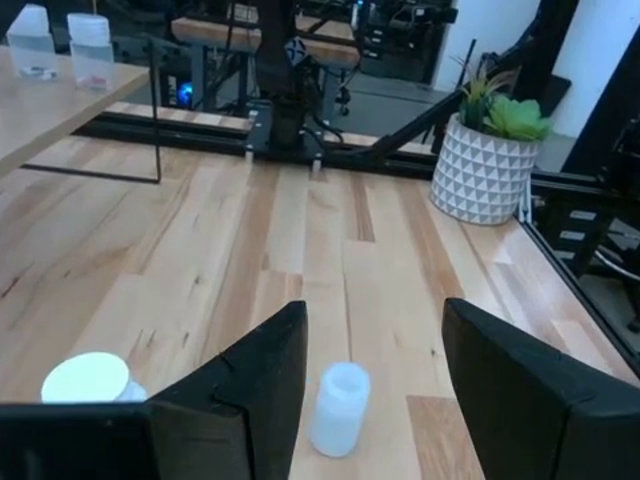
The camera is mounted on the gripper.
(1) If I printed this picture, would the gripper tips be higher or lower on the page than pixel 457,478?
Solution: The gripper tips are higher in the picture.
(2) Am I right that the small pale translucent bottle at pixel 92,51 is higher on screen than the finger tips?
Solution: Yes.
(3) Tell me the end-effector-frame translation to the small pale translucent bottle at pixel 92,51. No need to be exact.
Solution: Approximately 23 cm left, 9 cm up and 32 cm forward.
